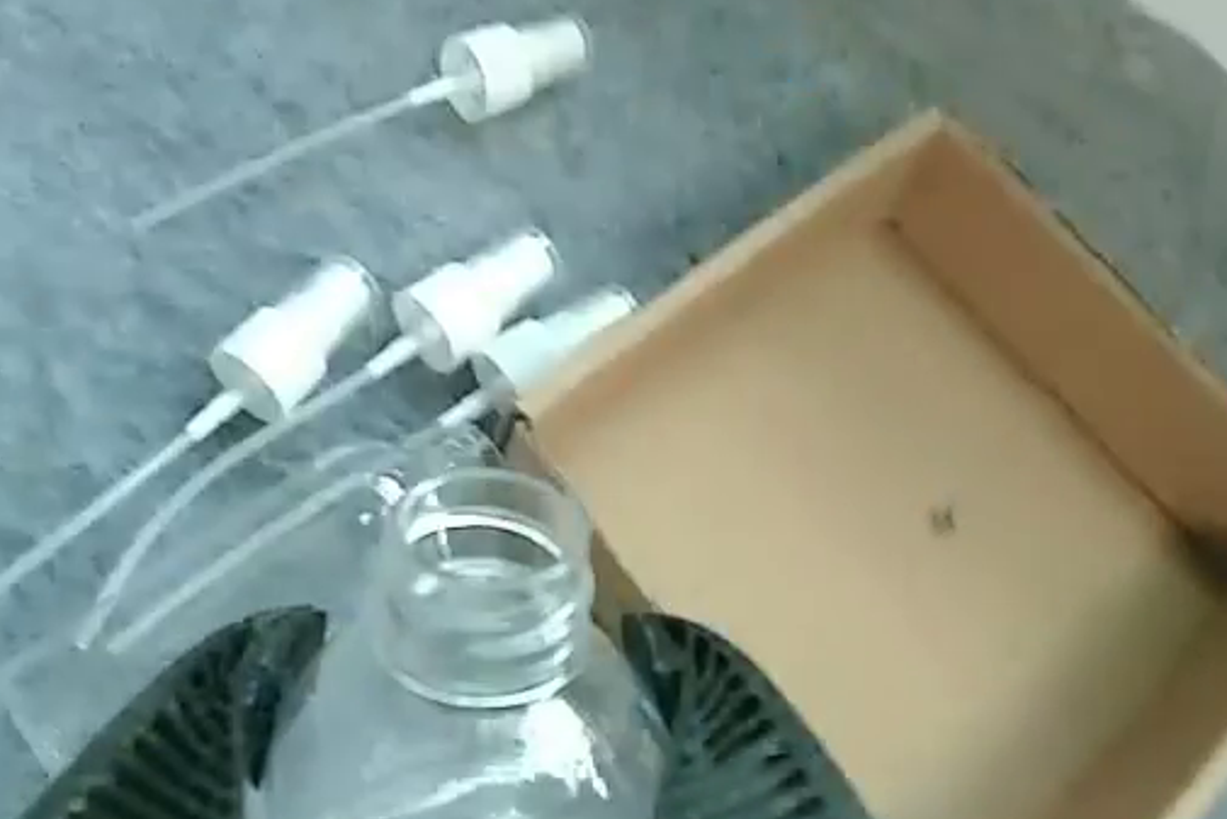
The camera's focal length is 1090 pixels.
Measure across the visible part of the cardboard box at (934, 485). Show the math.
Actual size ≈ 15.4 cm
Opposite edges: (731, 246), (1203, 801)
Apparent size = √((1203 - 731)² + (801 - 246)²) = 729 px
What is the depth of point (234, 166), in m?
0.290
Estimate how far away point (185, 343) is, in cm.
26.8
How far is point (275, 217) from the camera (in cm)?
28.6
